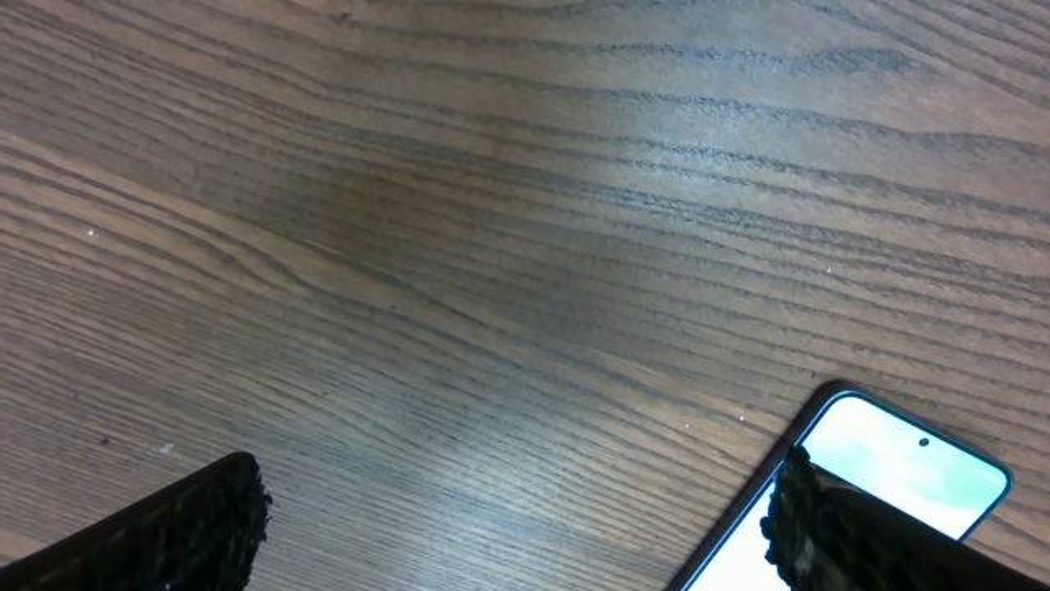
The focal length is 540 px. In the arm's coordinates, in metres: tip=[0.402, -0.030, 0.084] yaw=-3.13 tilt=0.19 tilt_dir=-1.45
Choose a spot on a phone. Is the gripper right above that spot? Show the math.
Phone: pixel (894, 476)
Where the gripper would land: (530, 326)
Error right in the picture ≈ 0.128 m
Error up in the picture ≈ -0.051 m
Picture right, in the arm's axes = (cos(yaw), sin(yaw)) = (cos(-3.13), sin(-3.13)) = (-1.000, -0.012)
Picture up, in the arm's axes = (-sin(yaw), cos(yaw)) = (0.012, -1.000)
Move = error right · picture right + error up · picture up = 0.128 · (-1.000, -0.012) + (-0.051) · (0.012, -1.000) = (-0.129, 0.049) m
Target = tip + move = (0.402, -0.030) + (-0.129, 0.049) = (0.273, 0.019) m
Distance to move = √((-0.129)² + 0.049²) = 0.138 m
Lined up (within 0.02 m)? 0.138 ≥ 0.02, so no
